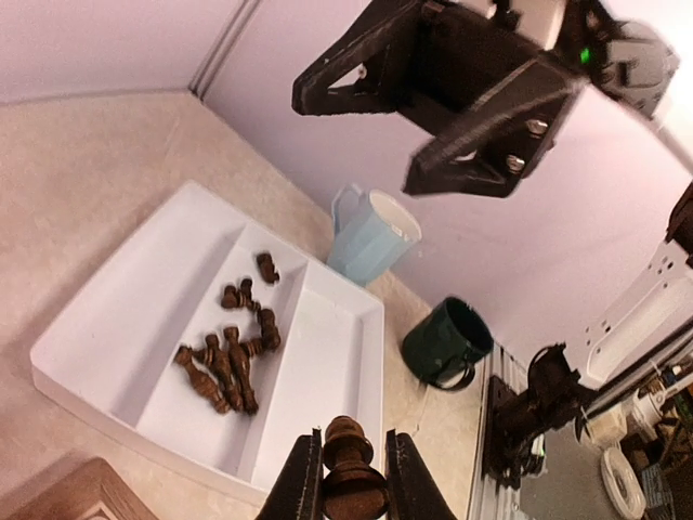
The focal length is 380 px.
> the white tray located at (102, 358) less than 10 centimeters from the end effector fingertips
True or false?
False.
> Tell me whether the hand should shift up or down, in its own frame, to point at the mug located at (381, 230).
Down.
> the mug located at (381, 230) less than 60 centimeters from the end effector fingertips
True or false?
True.
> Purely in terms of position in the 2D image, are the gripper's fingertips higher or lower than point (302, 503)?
Higher.
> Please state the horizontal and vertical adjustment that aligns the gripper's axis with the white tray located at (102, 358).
Left 17.8 centimeters, down 7.8 centimeters.
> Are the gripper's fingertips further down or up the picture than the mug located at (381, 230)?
Down.
